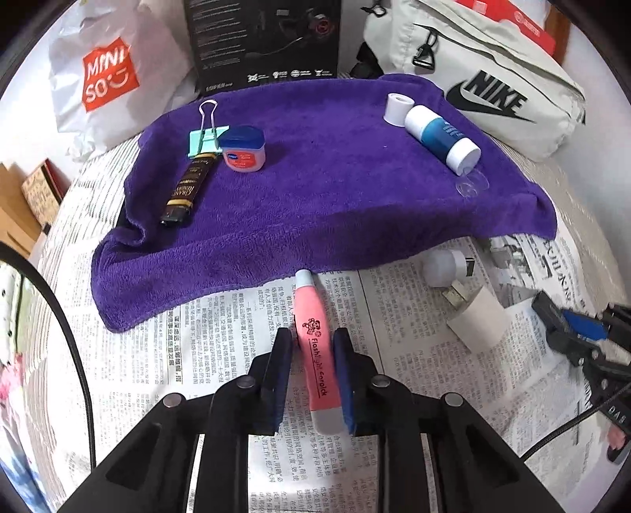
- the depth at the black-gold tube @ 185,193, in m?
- ~0.156 m
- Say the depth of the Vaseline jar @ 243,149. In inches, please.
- ~6.1 in
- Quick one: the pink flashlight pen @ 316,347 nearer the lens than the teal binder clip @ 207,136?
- Yes
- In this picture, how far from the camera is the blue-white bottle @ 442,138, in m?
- ~0.168 m
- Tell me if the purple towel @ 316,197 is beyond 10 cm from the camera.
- Yes
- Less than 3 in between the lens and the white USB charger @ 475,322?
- No
